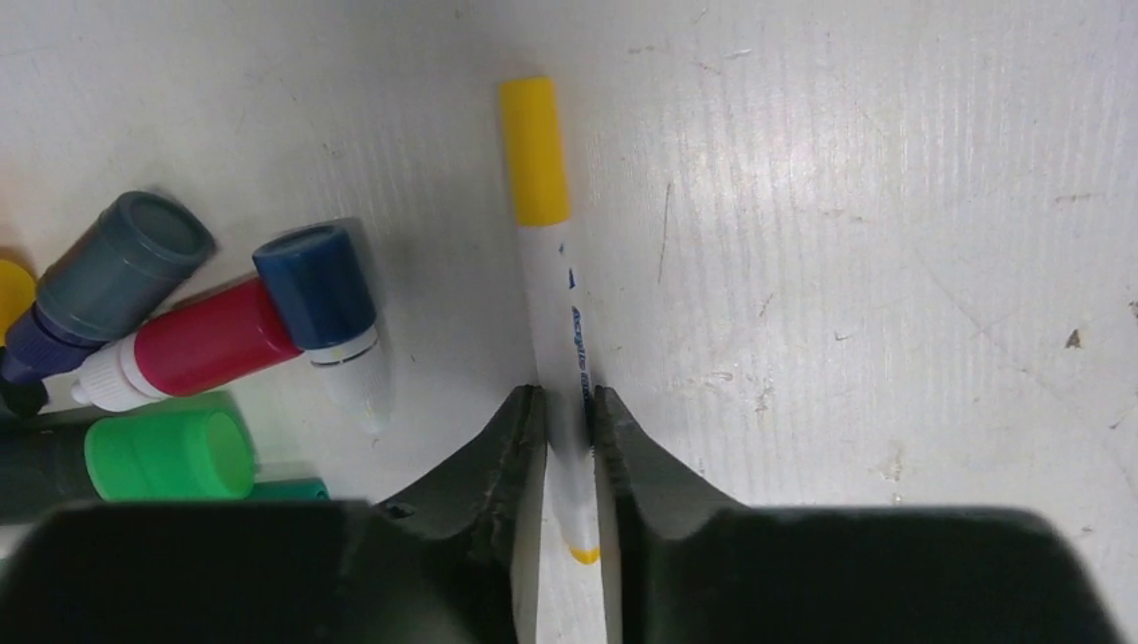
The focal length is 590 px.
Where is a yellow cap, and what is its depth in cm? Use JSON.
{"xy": [532, 133], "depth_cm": 12.5}
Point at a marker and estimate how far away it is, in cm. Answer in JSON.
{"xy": [538, 188], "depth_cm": 12.9}
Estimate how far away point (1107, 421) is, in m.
0.153
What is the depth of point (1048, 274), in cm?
14.0
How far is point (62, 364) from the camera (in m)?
0.134
